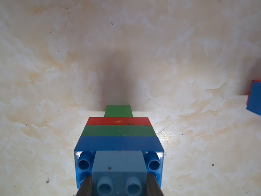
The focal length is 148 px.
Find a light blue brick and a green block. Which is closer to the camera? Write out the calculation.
Light blue brick: pixel (119, 166), depth ≈ 8.6 cm
Green block: pixel (119, 132), depth ≈ 12.4 cm
Depths: 8.6 < 12.4
Closer: light blue brick
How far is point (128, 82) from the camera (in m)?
0.186
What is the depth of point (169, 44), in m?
0.175
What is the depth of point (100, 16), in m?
0.167
